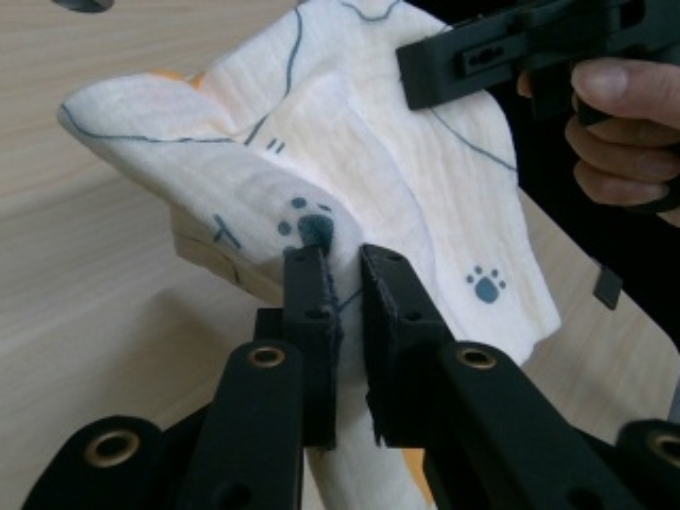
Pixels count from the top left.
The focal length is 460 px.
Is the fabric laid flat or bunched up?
The fabric is bunched up and creased where the jaws pinch it.
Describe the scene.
A black gripper in the foreground is holding a white cloth with dark blue paw prints and lines over a light wood-grain surface. At the upper right, a hand holds another black device that meets the cloth's edge.
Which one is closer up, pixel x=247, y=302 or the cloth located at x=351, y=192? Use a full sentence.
For pixel x=247, y=302 versus the cloth located at x=351, y=192, closer to the camera is the cloth located at x=351, y=192.
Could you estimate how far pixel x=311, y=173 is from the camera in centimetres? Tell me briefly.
The distance between the lens and pixel x=311, y=173 is 13.1 cm.
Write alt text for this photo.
A black gripper grasps a white paw-print cloth above a pale wood-grain surface.
